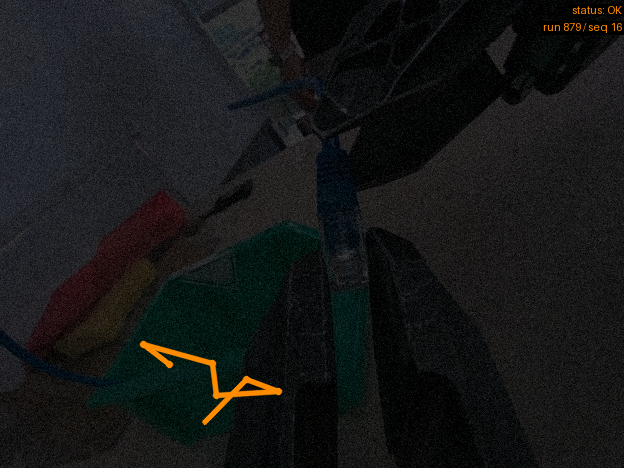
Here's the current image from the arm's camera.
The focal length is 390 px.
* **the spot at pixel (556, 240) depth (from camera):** 8.4 in
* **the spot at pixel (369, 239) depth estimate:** 3.8 in
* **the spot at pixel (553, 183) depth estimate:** 9.6 in
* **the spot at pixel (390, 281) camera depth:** 2.9 in
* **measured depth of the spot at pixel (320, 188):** 4.2 in
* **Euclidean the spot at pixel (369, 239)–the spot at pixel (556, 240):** 6.6 in
